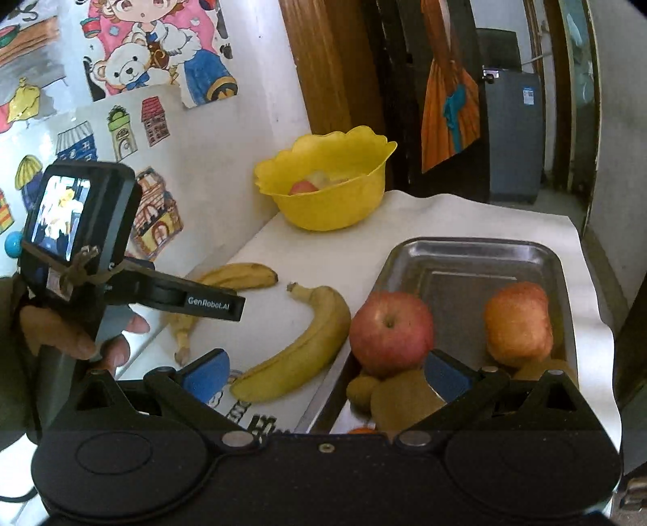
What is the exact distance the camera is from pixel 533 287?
0.640ft

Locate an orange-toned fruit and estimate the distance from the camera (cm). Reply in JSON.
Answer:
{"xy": [518, 320], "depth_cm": 18.4}

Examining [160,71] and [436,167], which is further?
[436,167]

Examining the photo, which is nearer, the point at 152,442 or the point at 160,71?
the point at 152,442

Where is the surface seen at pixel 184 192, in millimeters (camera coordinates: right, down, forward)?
(-189, -116, 364)

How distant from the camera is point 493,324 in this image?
19.9 cm

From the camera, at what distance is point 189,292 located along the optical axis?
7.45 inches

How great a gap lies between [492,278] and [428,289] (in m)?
0.075

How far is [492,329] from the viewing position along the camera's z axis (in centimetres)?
20.0

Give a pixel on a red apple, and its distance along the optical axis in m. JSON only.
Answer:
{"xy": [390, 332], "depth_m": 0.214}

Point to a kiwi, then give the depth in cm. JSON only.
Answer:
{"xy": [404, 401], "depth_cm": 17.5}

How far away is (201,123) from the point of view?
368mm

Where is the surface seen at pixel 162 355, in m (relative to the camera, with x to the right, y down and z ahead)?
(-0.190, 0.089, 0.309)

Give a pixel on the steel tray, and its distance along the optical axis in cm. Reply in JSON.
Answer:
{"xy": [477, 251], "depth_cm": 32.7}

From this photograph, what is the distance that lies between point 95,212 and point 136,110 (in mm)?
241

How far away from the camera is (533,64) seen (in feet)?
4.295

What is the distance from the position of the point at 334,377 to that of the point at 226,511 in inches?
8.17

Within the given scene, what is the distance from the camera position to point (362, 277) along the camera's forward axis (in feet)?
1.161

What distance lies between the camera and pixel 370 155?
1.516ft

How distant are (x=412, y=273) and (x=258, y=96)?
0.404 metres

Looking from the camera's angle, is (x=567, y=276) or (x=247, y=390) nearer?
(x=247, y=390)
